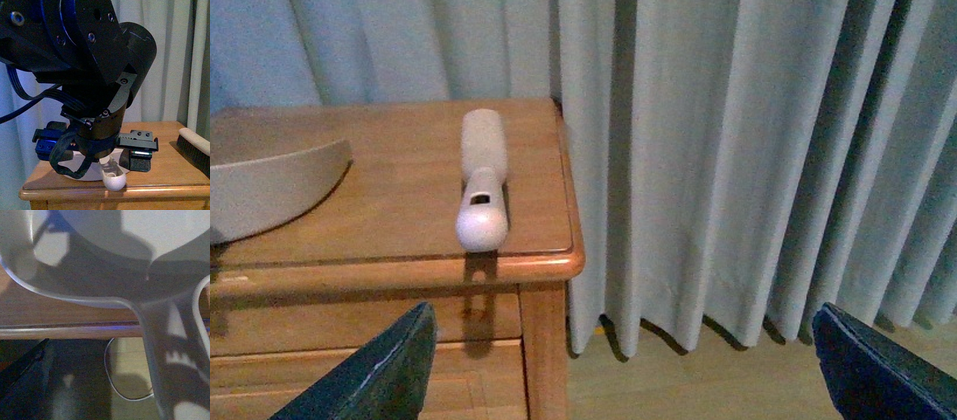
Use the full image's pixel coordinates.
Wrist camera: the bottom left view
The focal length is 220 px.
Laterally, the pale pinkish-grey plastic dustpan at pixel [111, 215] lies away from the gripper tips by 18 millimetres to the left.
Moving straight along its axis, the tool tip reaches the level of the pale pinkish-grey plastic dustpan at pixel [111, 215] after 141 millimetres.
